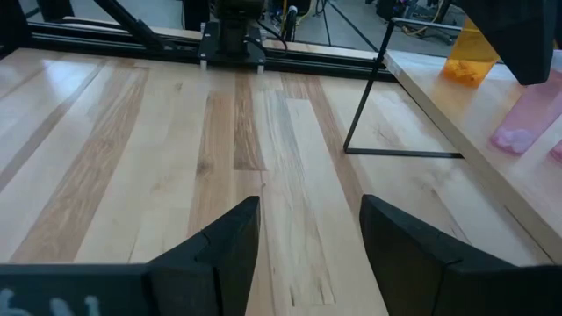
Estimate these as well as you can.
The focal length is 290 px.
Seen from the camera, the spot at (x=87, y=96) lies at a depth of 0.41 meters.
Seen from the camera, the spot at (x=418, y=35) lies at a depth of 3.87 meters.
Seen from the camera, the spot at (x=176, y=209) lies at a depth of 0.29 meters.
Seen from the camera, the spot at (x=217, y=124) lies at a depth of 0.41 meters.
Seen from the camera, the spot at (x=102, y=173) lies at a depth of 0.31 meters.
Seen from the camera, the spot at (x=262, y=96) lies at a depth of 0.49 meters.
